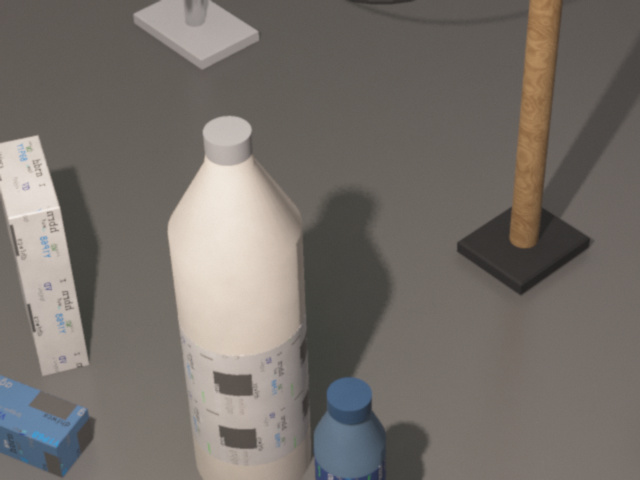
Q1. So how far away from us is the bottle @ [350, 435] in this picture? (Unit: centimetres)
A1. 98.4 cm

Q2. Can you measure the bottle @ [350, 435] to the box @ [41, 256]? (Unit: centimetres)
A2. 28.6 cm

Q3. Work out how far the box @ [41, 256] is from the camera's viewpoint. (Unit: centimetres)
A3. 111.0 cm

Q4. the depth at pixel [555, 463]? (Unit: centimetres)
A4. 111.4 cm

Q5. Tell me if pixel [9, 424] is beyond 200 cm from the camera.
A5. No

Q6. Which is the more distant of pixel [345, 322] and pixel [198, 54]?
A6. Pixel [198, 54]

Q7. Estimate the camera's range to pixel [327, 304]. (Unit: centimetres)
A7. 124.5 cm

